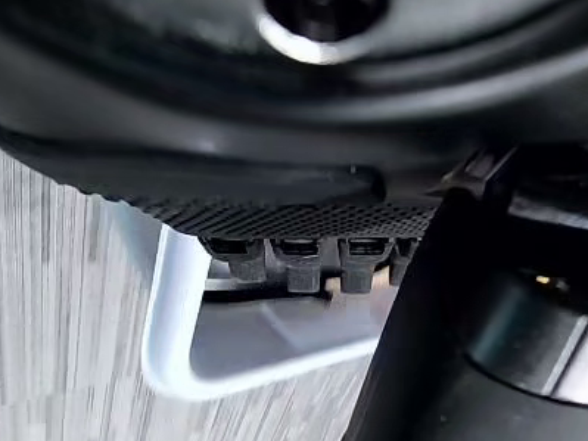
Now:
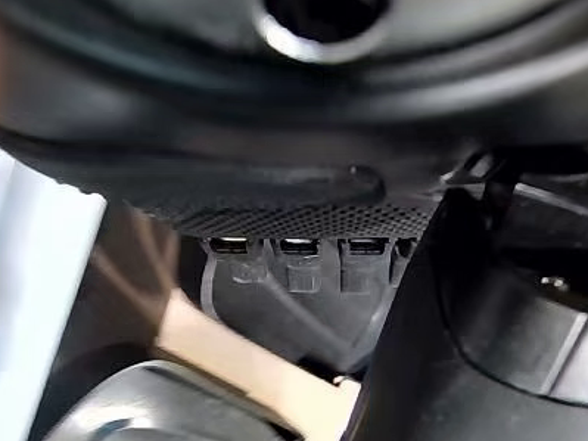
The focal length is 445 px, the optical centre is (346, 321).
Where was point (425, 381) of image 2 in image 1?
on the gripper
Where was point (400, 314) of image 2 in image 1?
on the gripper
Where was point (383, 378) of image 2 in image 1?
on the gripper
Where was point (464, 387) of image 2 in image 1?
on the gripper
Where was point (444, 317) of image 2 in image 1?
on the gripper
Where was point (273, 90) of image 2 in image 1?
on the gripper
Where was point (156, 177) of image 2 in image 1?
on the gripper
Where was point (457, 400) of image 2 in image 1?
on the gripper
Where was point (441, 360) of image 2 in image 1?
on the gripper
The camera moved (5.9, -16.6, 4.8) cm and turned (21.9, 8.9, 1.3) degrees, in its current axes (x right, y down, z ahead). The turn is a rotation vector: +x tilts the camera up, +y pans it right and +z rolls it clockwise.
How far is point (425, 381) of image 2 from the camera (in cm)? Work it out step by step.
In image 1: it moves with the camera, so can't triangulate
Depth by eye ≈ 6.7 cm
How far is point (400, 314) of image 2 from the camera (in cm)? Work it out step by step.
In image 1: it moves with the camera, so can't triangulate
Depth by eye ≈ 7.1 cm
